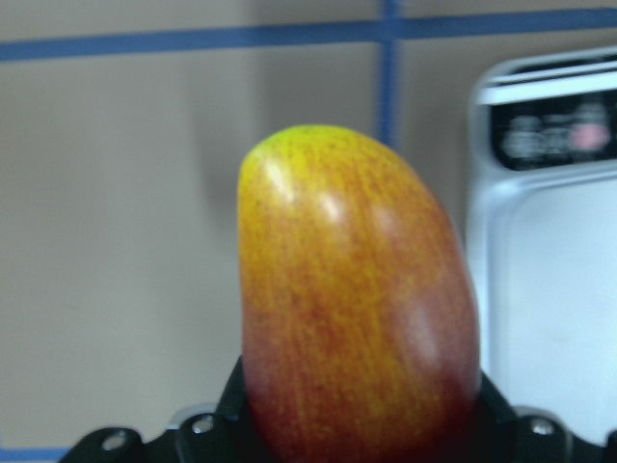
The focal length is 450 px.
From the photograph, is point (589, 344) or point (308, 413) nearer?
point (308, 413)

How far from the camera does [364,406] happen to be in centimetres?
11.1

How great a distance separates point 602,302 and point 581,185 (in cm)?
6.3

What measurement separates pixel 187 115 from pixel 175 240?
0.070m

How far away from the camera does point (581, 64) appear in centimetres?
21.3

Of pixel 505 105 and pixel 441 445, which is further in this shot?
pixel 505 105

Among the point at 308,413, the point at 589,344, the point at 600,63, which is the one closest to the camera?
the point at 308,413

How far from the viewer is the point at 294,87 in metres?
0.233

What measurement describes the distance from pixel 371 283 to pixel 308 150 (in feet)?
0.128

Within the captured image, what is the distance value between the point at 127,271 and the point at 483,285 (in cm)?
19.8

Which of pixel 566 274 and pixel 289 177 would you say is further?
pixel 566 274

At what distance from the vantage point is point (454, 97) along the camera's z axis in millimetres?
234

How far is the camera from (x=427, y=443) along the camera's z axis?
0.381 ft

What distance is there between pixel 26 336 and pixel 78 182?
104mm

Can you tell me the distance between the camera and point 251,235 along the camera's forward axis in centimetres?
12.2

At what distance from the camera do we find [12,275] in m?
0.263

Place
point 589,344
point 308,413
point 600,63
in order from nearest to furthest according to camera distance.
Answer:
1. point 308,413
2. point 600,63
3. point 589,344

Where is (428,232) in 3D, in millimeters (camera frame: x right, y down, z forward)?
(30, 1, 119)

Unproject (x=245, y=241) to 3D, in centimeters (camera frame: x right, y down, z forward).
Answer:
(-2.0, 0.3, 12.4)

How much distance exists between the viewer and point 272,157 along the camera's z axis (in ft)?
0.403

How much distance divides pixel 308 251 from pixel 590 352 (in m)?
0.200

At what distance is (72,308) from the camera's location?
0.268 m

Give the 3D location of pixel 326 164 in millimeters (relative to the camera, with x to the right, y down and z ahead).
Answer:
(3, -17, 118)
